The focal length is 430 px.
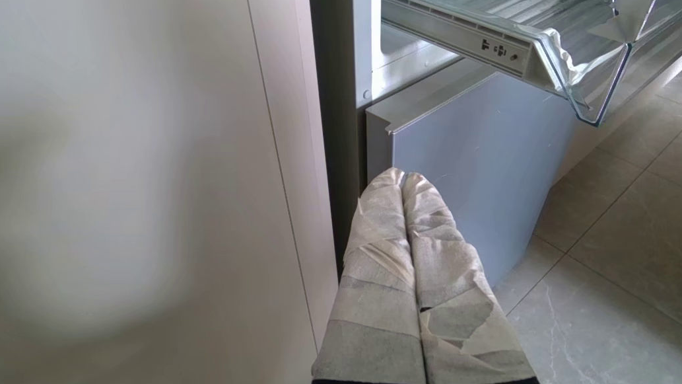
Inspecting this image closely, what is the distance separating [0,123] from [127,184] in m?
0.10

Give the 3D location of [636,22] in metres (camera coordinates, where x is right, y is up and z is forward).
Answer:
(0.226, 0.130, 0.330)

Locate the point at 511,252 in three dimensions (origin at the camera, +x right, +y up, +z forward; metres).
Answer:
(0.442, -0.156, 1.116)

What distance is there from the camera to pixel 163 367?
1.840 ft

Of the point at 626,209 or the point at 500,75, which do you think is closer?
the point at 500,75

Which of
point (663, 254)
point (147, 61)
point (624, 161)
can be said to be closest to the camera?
point (147, 61)

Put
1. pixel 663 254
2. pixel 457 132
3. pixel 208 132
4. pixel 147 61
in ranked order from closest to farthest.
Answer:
pixel 147 61 < pixel 208 132 < pixel 457 132 < pixel 663 254

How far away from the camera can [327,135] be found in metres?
0.58

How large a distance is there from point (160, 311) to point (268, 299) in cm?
16.6

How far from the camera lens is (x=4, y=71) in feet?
0.99

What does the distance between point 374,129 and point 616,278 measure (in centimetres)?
107.6

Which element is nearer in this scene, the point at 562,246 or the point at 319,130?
the point at 319,130

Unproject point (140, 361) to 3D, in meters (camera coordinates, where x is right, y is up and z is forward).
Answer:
(-0.241, -0.203, 0.527)

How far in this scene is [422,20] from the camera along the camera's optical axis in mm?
488

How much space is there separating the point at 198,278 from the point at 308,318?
274mm

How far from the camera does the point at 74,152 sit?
1.176 feet

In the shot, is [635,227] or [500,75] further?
[635,227]

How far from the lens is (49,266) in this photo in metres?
0.39

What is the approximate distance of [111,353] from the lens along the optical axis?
0.49 meters

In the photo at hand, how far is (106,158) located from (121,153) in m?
0.01

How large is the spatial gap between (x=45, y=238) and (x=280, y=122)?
24.1 cm

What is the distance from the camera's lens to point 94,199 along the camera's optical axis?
0.39m

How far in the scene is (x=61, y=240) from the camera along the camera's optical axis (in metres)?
0.39
